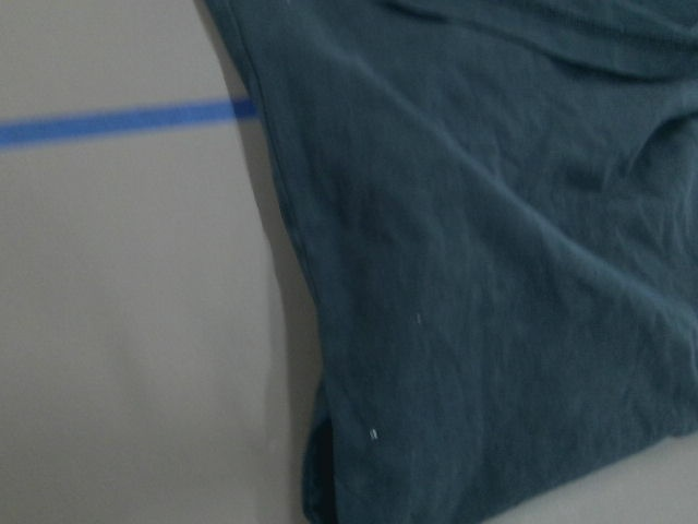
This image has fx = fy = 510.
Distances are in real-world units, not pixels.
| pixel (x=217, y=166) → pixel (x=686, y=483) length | 27 cm |
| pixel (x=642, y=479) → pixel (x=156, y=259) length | 25 cm |
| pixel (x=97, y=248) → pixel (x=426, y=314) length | 13 cm |
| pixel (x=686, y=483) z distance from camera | 26 cm |
